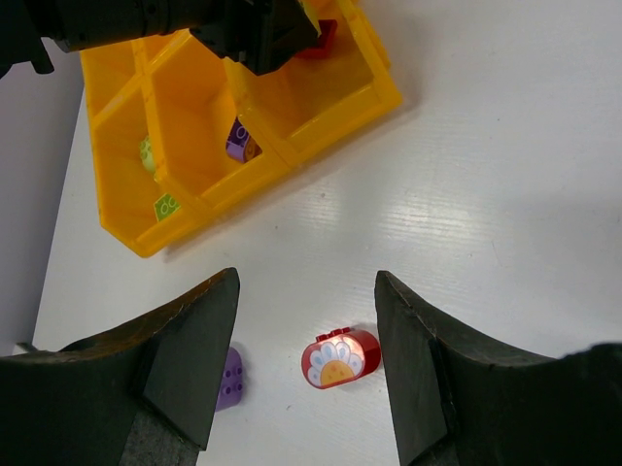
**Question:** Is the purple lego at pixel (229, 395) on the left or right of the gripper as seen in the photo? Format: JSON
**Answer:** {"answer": "left"}

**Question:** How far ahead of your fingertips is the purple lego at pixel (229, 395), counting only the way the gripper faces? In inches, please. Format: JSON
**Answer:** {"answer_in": 1.5}

